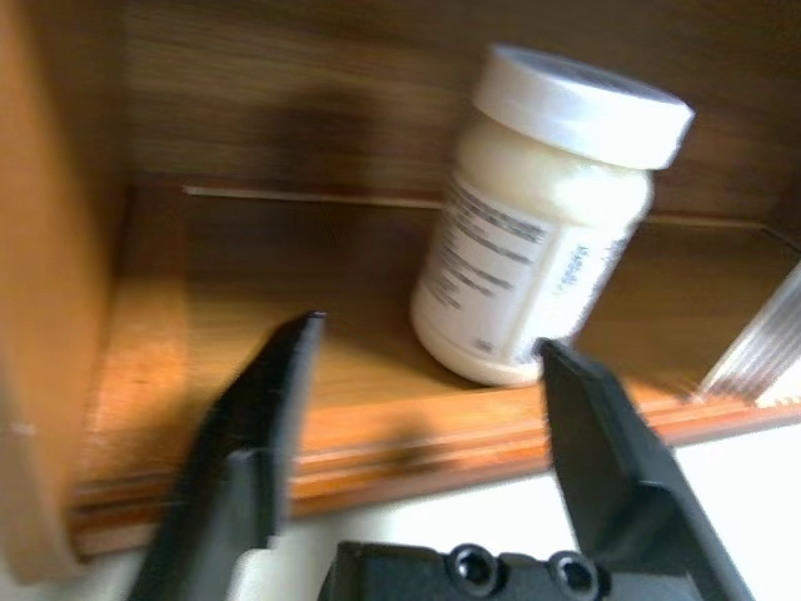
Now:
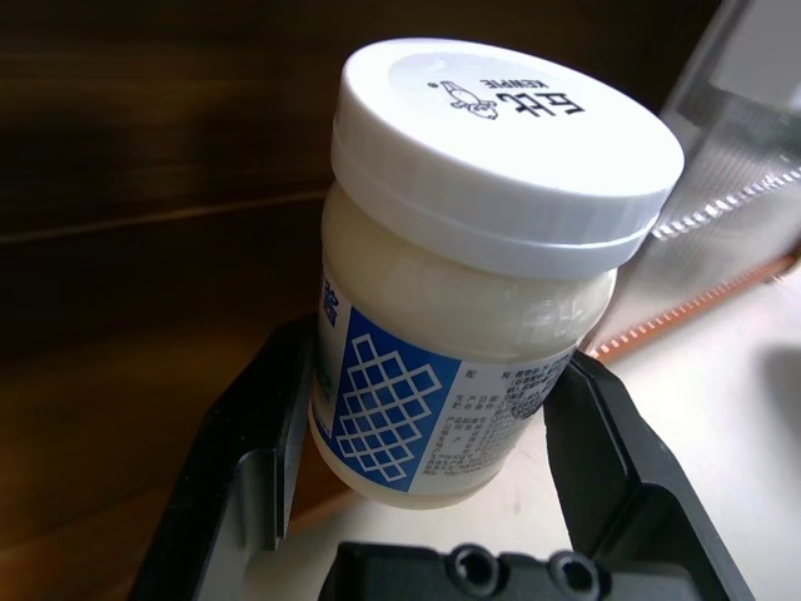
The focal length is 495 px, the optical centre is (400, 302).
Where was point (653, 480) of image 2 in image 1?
on the gripper
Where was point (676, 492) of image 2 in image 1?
on the gripper
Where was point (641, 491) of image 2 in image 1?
on the gripper
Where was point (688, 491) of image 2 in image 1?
on the gripper
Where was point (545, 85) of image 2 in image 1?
moved
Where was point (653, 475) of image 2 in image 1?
on the gripper
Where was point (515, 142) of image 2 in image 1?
moved
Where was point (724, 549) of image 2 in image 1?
on the gripper
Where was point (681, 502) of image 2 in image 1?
on the gripper
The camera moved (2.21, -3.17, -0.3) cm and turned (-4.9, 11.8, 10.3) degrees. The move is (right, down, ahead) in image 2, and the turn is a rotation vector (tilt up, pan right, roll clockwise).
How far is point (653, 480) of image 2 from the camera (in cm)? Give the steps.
In image 1: it moves with the camera, so can't triangulate
Estimated depth ≈ 6.8 cm
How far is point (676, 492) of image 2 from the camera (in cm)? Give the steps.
In image 1: it moves with the camera, so can't triangulate
Estimated depth ≈ 6.7 cm
